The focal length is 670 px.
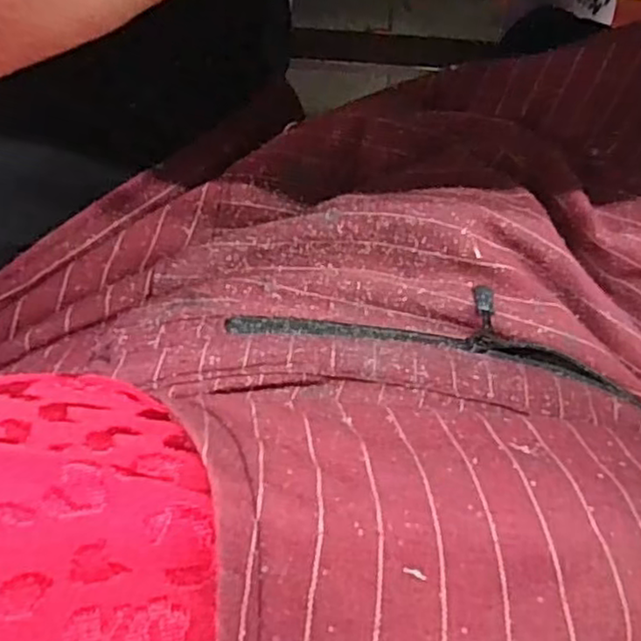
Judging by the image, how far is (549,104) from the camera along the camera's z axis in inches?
12.41

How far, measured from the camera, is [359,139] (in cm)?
30.5

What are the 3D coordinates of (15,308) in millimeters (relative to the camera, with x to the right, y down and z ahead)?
(-110, -6, 268)

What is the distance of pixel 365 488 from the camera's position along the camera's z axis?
0.482 ft

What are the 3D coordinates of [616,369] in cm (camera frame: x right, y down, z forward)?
(11.9, 1.9, 25.3)

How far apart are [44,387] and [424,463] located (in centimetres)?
9.1

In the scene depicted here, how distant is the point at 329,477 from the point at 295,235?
0.424 ft

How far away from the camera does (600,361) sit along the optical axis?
0.252m

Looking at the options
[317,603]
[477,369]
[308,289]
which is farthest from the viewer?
[308,289]

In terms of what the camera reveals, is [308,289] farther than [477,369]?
Yes

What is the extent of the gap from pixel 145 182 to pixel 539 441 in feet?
0.636

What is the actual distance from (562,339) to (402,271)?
0.224ft

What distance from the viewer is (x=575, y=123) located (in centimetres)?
31.0

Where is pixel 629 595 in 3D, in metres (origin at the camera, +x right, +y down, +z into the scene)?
(0.063, 0.055, 0.131)

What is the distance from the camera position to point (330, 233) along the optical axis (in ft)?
0.851

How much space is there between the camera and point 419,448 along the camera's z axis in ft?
0.535

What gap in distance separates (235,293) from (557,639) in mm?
157

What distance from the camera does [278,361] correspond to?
0.664 ft

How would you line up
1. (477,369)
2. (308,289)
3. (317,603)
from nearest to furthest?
(317,603) < (477,369) < (308,289)

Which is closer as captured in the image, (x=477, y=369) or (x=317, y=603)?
(x=317, y=603)

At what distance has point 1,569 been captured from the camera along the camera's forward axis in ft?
0.413

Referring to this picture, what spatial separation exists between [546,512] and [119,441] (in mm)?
94
